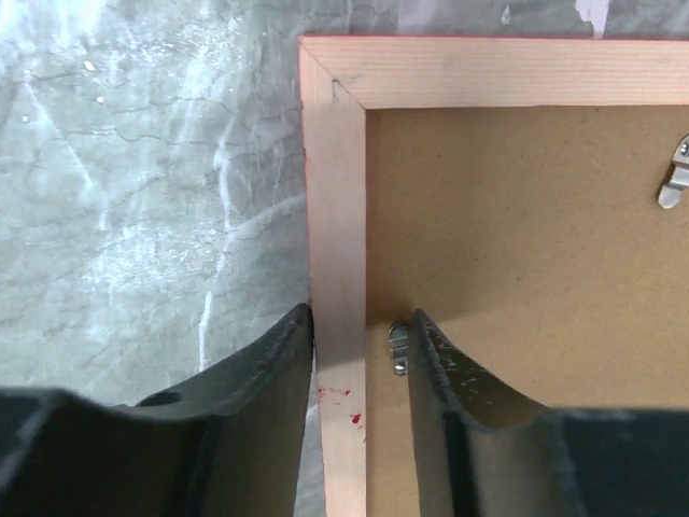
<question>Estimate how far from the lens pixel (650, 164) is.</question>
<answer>134 millimetres.</answer>
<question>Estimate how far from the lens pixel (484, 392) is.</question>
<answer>79 millimetres.</answer>
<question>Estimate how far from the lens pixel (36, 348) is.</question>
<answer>154 millimetres.</answer>
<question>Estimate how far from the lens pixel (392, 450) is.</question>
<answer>180 millimetres.</answer>
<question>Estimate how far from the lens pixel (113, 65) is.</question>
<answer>119 millimetres.</answer>
